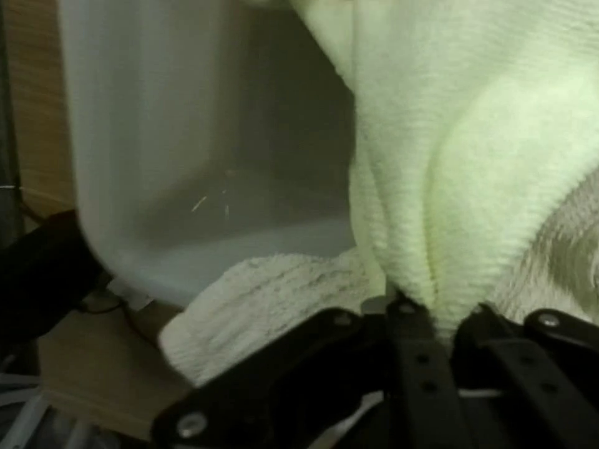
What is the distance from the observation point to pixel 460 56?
0.135 meters

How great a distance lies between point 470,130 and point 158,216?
0.483 ft

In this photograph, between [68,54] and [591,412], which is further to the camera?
[68,54]

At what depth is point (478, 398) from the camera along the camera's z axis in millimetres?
92

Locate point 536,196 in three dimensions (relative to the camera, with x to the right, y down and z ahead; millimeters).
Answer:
(67, -8, 126)

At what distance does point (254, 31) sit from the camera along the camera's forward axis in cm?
23.6

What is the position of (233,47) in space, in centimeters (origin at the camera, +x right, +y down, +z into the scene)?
(-3.3, -9.0, 23.6)

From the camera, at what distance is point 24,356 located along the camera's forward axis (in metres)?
2.028

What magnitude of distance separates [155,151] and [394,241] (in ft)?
0.435

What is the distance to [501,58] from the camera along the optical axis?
0.137 meters

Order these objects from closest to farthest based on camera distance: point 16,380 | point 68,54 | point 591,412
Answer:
point 591,412, point 68,54, point 16,380

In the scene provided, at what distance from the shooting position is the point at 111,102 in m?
0.184

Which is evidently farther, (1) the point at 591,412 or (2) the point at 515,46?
(2) the point at 515,46

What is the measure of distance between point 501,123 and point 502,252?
0.040m

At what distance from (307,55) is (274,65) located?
1.8cm

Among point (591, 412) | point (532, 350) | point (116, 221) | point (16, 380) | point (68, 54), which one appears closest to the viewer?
point (591, 412)

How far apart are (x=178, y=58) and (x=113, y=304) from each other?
620mm

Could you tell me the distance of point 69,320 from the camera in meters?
0.793

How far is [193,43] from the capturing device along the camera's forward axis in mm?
218

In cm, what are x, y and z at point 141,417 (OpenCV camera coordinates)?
(-29.5, 36.2, 87.8)

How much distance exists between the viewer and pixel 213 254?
0.222 metres

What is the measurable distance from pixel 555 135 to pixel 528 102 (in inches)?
0.51
